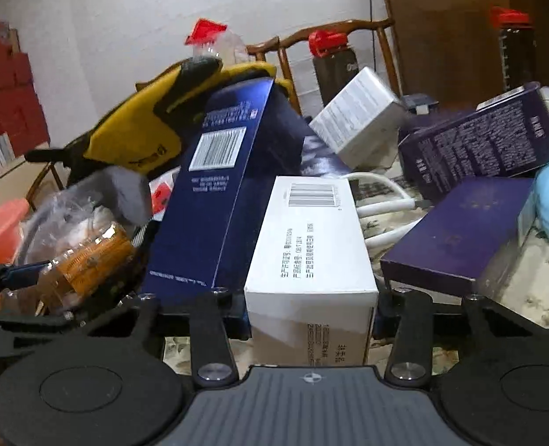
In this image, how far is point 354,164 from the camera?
1.079 ft

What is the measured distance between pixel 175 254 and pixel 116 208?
0.495ft

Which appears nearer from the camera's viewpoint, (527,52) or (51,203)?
(51,203)

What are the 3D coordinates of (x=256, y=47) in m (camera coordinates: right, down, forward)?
(-0.067, -0.532, 0.910)

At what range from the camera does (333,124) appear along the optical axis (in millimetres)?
317

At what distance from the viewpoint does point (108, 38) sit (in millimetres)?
1192

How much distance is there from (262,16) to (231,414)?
140.6 cm

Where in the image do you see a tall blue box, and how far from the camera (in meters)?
[220,192], 0.193 meters

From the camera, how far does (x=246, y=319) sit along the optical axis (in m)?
0.10

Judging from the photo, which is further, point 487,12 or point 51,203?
point 487,12

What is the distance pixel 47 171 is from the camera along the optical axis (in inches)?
49.93

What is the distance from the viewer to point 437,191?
0.816ft

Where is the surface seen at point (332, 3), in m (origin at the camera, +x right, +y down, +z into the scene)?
(0.223, -0.915, 1.145)

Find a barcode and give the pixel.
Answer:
(313,195)

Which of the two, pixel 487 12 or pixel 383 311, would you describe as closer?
pixel 383 311

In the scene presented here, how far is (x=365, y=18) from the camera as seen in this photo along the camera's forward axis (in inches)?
45.97

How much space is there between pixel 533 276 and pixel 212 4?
1393 millimetres

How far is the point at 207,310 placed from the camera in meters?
0.09

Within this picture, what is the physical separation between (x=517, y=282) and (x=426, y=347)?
15.3cm
